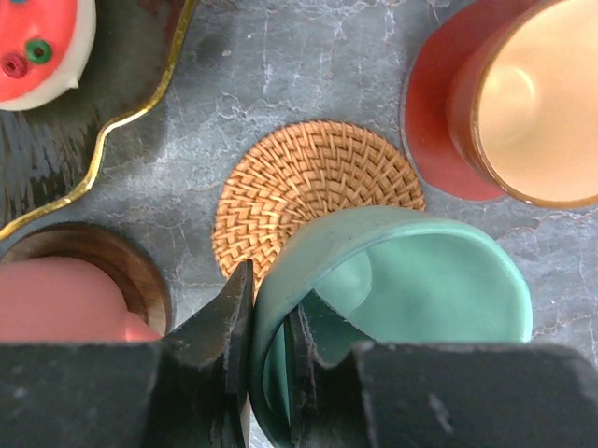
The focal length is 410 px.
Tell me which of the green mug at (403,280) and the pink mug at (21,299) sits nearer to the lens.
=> The pink mug
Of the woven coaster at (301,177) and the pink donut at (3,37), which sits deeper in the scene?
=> The woven coaster
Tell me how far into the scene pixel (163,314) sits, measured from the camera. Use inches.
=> 7.7 in
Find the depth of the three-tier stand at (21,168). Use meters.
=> 0.154 m
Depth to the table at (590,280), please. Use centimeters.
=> 20.7 cm
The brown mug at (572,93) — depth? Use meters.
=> 0.145 m
